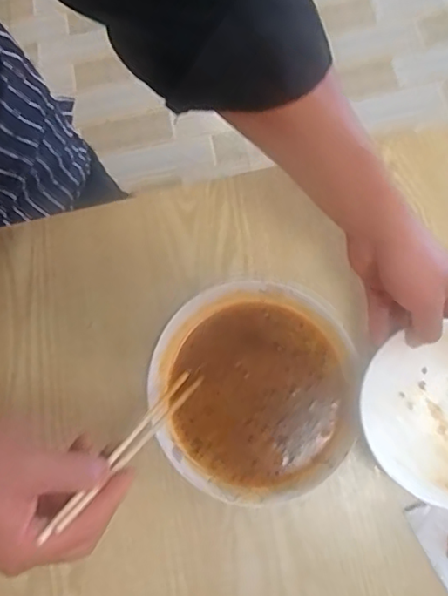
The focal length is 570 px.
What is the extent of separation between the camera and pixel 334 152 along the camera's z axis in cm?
41.2

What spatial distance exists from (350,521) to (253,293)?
229 millimetres

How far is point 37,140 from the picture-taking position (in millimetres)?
714

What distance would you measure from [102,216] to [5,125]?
177 millimetres

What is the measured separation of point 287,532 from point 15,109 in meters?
0.55

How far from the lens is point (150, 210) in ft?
2.04

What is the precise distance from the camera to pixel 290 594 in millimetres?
563

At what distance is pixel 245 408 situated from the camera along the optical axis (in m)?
0.57

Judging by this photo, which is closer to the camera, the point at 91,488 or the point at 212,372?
the point at 91,488

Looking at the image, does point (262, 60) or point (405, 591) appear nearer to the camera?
point (262, 60)

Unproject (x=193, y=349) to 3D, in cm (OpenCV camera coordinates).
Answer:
(-3.1, 4.9, 58.5)

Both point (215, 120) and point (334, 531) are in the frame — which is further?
point (215, 120)

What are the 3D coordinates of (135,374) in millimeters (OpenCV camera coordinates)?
(-92, 76, 600)

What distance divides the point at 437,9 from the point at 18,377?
1431mm

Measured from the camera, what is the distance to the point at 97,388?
60.2 centimetres

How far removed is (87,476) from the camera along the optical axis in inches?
15.87

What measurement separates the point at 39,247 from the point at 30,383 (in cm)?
14.7

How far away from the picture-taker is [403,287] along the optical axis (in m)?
0.46

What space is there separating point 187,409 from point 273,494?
0.353ft

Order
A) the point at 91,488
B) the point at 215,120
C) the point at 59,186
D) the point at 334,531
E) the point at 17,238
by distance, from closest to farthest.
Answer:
the point at 91,488 < the point at 334,531 < the point at 17,238 < the point at 59,186 < the point at 215,120

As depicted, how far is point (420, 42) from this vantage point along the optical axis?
1.48m

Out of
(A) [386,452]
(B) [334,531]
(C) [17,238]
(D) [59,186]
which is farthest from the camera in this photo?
(D) [59,186]

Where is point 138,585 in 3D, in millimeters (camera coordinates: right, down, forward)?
(-81, 262, 571)
